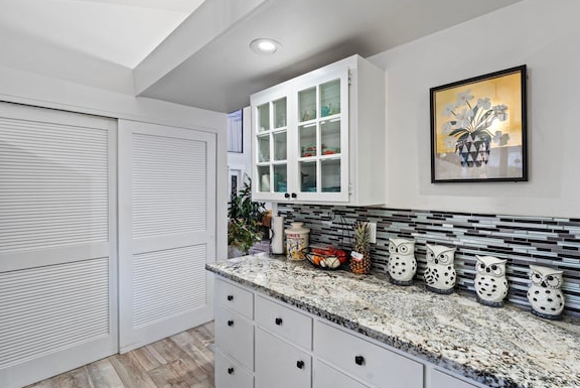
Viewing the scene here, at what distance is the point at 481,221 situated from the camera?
1464 millimetres

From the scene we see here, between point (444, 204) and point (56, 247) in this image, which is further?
point (56, 247)

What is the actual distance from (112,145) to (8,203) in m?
0.76

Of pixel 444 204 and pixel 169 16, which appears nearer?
pixel 444 204

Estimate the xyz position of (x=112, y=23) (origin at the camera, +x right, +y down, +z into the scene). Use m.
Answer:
(-1.27, -1.23, 2.26)

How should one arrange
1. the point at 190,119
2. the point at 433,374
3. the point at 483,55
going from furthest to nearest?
the point at 190,119 → the point at 483,55 → the point at 433,374

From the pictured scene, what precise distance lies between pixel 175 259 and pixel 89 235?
738 millimetres

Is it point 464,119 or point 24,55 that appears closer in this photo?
point 464,119

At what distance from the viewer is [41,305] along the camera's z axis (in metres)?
2.30

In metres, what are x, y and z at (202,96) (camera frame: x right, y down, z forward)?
(-0.74, -0.83, 2.66)

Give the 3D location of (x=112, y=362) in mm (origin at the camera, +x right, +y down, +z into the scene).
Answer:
(-1399, 1327, 2534)

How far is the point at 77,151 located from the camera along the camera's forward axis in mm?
2413

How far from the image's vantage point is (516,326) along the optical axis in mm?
1140

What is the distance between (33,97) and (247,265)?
1.86m

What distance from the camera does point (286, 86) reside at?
1971 millimetres

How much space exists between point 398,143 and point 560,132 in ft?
2.39

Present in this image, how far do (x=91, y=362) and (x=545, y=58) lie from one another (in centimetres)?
348

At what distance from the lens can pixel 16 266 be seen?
2.18 meters

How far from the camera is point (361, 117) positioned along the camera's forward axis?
1650mm

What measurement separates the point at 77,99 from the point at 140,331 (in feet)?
6.39

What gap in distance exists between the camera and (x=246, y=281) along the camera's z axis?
1.75 metres

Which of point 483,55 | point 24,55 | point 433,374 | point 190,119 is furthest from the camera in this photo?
point 190,119

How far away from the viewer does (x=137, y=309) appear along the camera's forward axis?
274 centimetres
